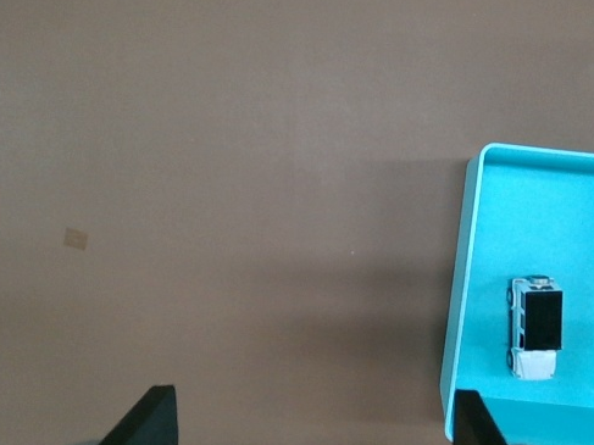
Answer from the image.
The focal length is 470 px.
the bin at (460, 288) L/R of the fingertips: Right
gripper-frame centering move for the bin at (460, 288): Right: 5.3 inches, down: 1.8 inches
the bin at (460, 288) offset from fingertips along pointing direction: 13.8 inches
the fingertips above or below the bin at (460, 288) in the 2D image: Below
